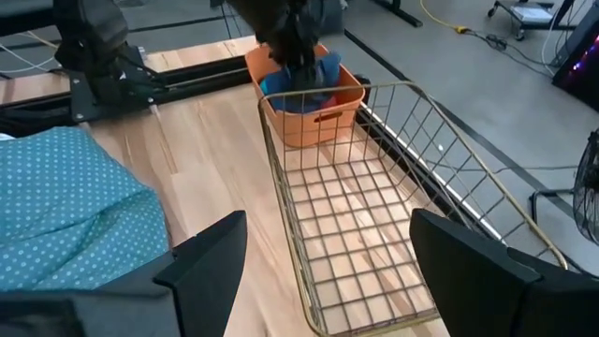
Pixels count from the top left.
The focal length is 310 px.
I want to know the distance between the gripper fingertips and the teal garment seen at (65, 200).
The distance from the fingertips to the teal garment seen at (65, 200) is 356 millimeters.
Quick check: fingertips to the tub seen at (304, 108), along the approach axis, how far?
In the pointing direction, the distance still to close between the jaws and the tub seen at (304, 108) is 362 millimeters.
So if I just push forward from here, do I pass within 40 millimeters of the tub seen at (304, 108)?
yes
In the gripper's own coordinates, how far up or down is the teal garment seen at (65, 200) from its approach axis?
The up/down move of the end effector in its own frame that lines it up with the teal garment seen at (65, 200) is 93 millimeters down.
